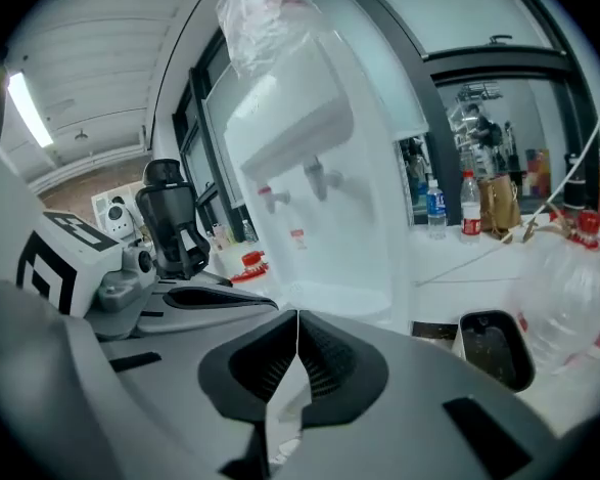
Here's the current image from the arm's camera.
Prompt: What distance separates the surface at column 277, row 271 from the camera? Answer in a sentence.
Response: It's roughly 14.4 inches from the lens.

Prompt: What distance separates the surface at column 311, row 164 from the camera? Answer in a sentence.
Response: It's roughly 6.9 inches from the lens.

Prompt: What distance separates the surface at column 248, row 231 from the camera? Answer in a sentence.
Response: It's roughly 39.5 inches from the lens.

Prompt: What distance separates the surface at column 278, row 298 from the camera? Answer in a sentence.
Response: It's roughly 16.6 inches from the lens.

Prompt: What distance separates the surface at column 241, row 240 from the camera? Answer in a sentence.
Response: It's roughly 61.1 inches from the lens.

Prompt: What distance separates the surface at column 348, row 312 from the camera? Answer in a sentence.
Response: It's roughly 9.7 inches from the lens.

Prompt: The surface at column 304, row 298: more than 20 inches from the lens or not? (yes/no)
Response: no

